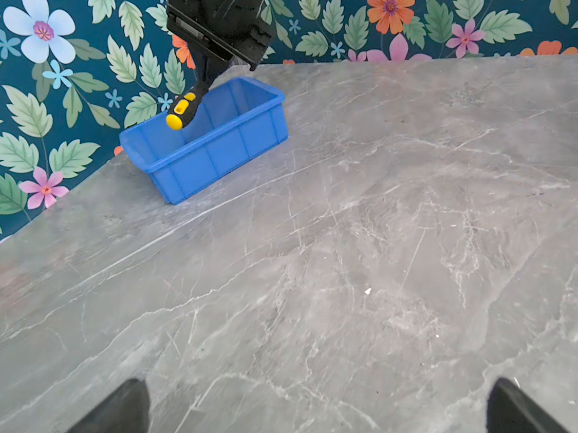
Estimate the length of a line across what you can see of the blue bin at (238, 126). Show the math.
Actual size ≈ 18.5 cm
Edges: (143, 170), (281, 105)
Size in pixels = √((281 - 143)² + (170 - 105)²) = 153 px
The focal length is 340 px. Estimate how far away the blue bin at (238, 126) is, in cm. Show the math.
Depth = focal length × actual size / size in pixels = 340 × 18.5 / 153 = 41.1 cm
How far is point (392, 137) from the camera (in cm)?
44.8
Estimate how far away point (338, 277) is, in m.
0.301
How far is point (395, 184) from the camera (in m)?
0.378
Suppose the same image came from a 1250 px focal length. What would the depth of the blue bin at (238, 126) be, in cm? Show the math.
Depth = focal length × actual size / size in pixels = 1250 × 18.5 / 153 = 151.1 cm
